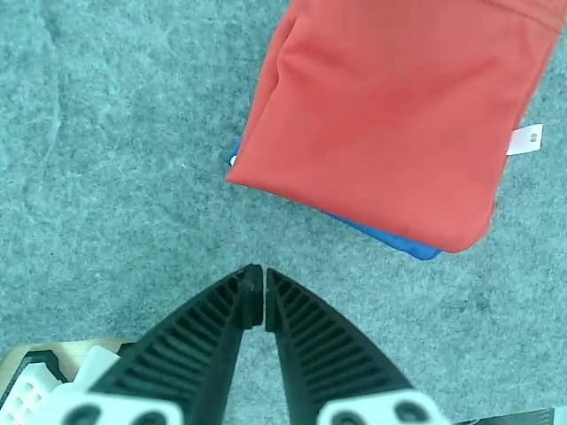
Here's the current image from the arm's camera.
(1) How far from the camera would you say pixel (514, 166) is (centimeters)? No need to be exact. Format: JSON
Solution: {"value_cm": 31}
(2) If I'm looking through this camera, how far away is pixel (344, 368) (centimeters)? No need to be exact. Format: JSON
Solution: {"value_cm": 9}
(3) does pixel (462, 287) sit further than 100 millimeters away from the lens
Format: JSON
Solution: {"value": true}
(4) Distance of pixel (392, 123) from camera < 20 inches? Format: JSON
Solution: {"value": true}
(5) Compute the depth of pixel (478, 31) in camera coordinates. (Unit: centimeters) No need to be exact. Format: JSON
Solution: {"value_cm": 24}
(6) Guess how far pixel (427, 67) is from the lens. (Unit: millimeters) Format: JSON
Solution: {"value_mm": 234}
